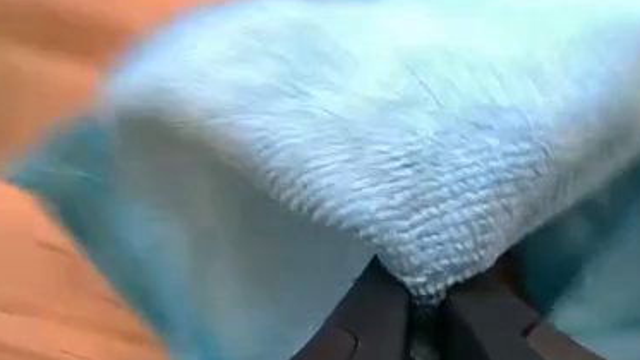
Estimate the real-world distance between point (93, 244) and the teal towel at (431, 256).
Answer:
My estimate is 13.3 cm.
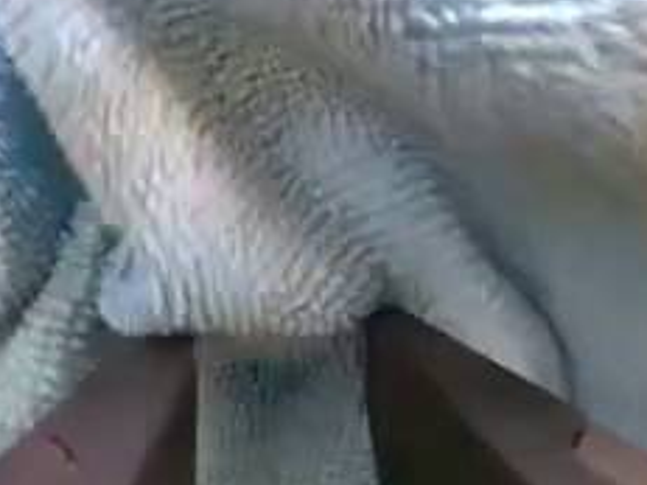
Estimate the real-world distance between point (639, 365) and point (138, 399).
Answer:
My estimate is 5.3 cm.
